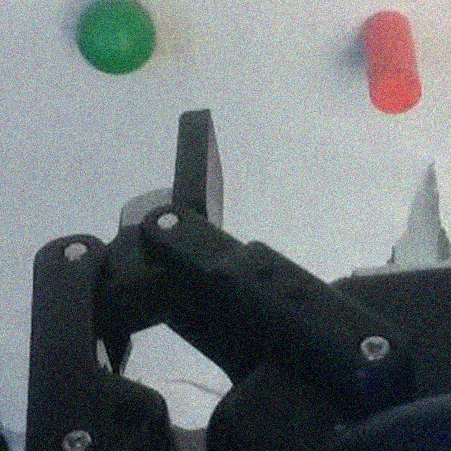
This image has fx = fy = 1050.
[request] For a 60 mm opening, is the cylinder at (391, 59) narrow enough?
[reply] yes
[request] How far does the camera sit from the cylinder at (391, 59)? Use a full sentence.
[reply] The distance from the camera to the cylinder at (391, 59) is 578 mm.
